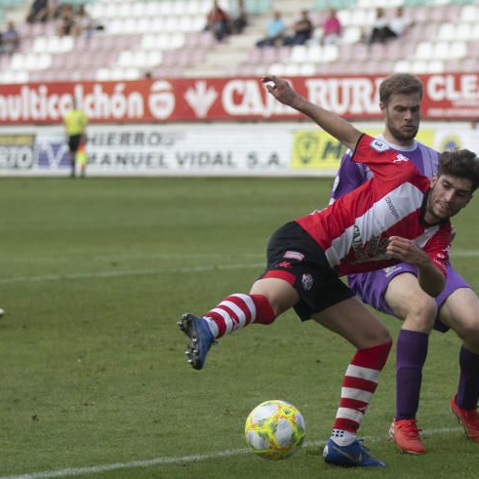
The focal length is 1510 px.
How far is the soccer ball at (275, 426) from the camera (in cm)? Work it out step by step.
Edge pixels: (244, 429), (306, 429)
Real span ≈ 26.5 cm
Span in pixels = 306 − 244 = 62 px
Depth = focal length × real span / span in pixels = 1510 × 26.5 / 62 = 645.4 cm
